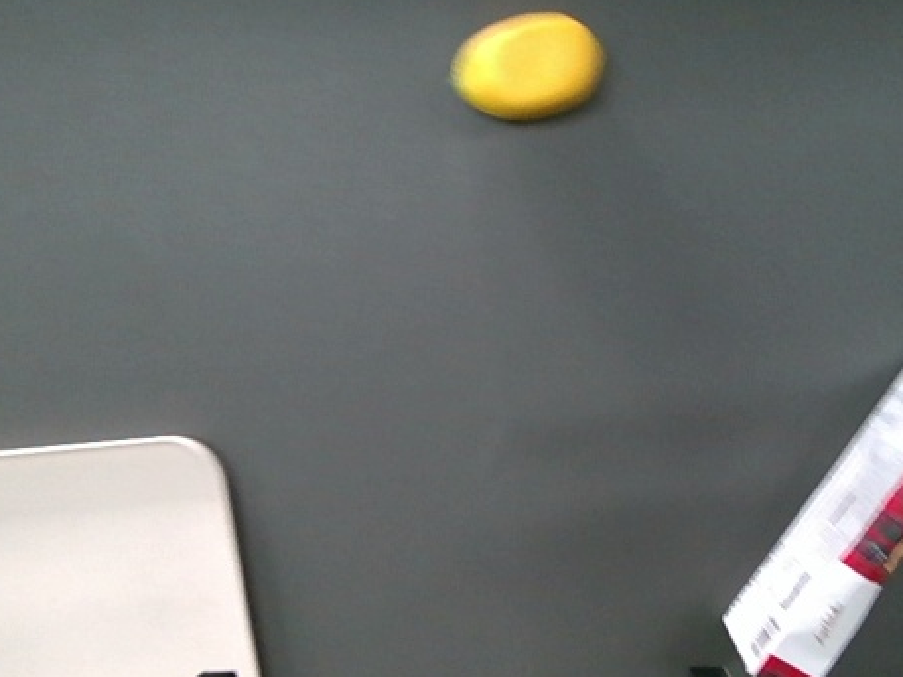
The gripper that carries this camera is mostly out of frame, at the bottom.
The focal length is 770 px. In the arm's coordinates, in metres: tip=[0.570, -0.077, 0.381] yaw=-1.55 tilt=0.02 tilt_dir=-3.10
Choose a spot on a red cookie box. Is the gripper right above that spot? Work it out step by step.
Red cookie box: pixel (886, 524)
Going straight down, the gripper lands at: (492, 410)
Gap right in the picture ≈ 0.222 m
Gap up in the picture ≈ -0.054 m
Picture right, in the arm's axes = (cos(yaw), sin(yaw)) = (cos(-1.55), sin(-1.55)) = (0.021, -1.000)
Picture up, in the arm's axes = (-sin(yaw), cos(yaw)) = (1.000, 0.021)
Move = gap right × picture right + gap up × picture up = 0.222 × (0.021, -1.000) + (-0.054) × (1.000, 0.021) = (-0.049, -0.223) m
Target = tip + move = (0.570, -0.077) + (-0.049, -0.223) = (0.521, -0.300) m
Length of the move = √((-0.049)² + (-0.223)²) = 0.228 m
Lined up (within 0.02 m)? 0.228 ≥ 0.02, so no
